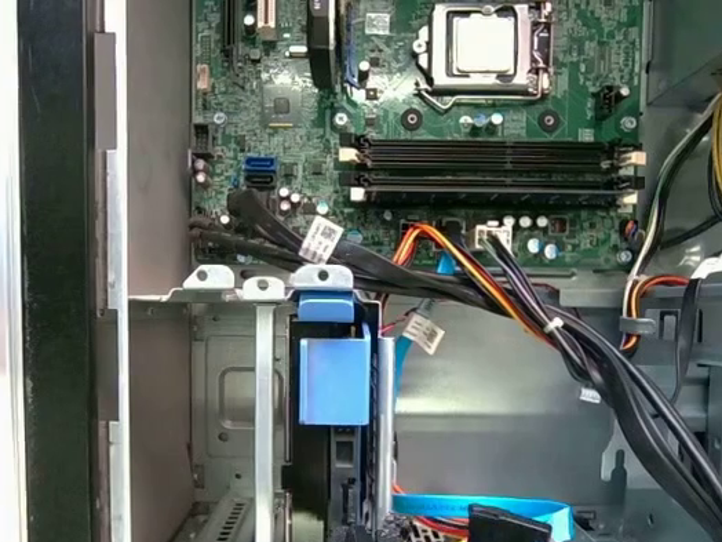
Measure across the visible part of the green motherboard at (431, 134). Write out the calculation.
Real size: about 24.3 cm
Endpoints: (196, 134), (638, 134)
Apparent size = 638 - 196 = 442 px
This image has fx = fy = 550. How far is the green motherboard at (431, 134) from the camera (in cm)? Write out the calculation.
Depth = focal length * real size / apparent size = 550 * 24.3 / 442 = 30.2 cm
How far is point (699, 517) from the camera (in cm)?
19.8
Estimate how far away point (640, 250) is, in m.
0.296
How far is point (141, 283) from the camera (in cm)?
22.3
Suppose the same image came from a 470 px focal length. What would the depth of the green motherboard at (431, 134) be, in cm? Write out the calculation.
Depth = focal length * real size / apparent size = 470 * 24.3 / 442 = 25.8 cm
